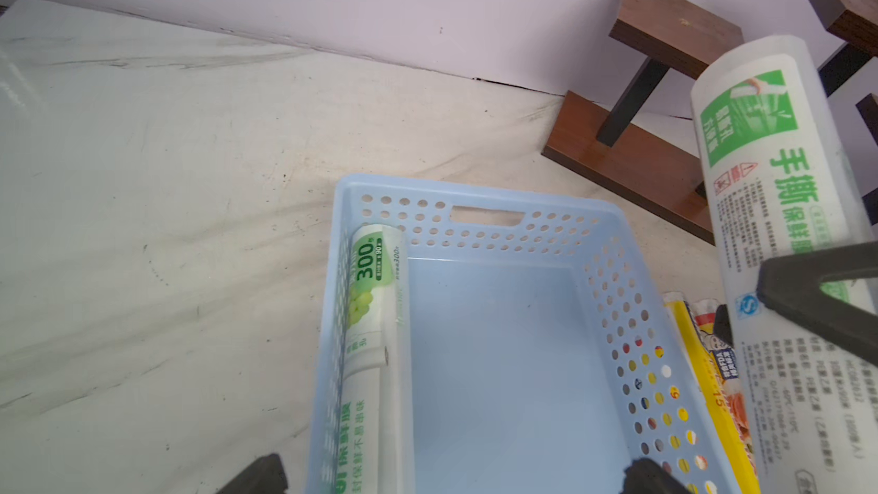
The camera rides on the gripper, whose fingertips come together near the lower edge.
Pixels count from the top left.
distance, fingertips to the light-blue basket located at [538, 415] ... 8.7 inches
